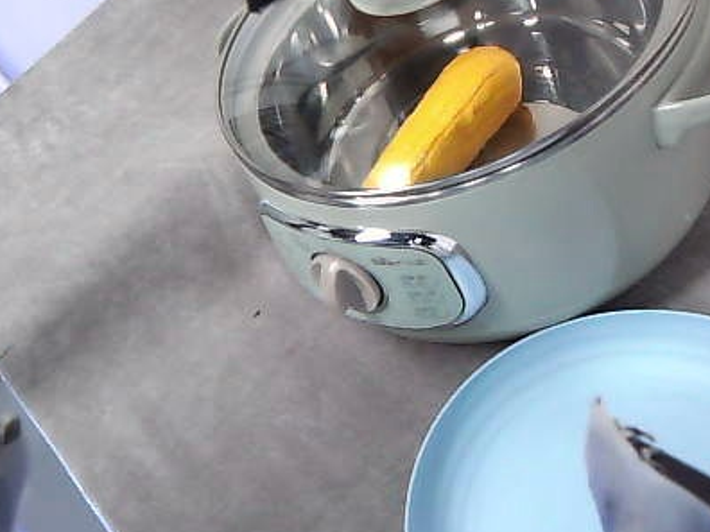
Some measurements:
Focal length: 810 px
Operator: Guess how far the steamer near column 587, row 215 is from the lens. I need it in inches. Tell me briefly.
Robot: It's 14.0 inches away.
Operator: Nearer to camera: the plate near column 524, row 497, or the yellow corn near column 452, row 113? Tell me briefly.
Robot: The plate is in front.
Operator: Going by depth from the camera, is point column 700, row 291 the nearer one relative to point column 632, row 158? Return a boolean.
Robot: False
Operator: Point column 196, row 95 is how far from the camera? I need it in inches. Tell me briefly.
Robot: I'd say 27.2 inches.
